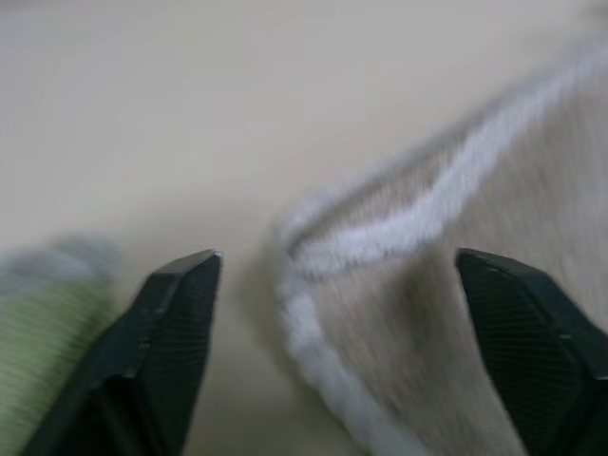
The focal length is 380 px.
Prompt: what depth is the towel near (494, 237) at
Response: 11.6 centimeters

Prompt: Is the distance from the camera to pixel (394, 224) smaller than the distance from the camera to pixel (340, 427)? Yes or no?
Response: no

Prompt: I need to know if pixel (408, 163) is closer than 10 centimeters to the camera. Yes or no?
Response: no

Prompt: Could you figure out which of pixel (459, 396) and pixel (520, 410) is farther away?
Response: pixel (459, 396)

Prompt: distance camera pixel (494, 384)
Response: 8.1 centimeters

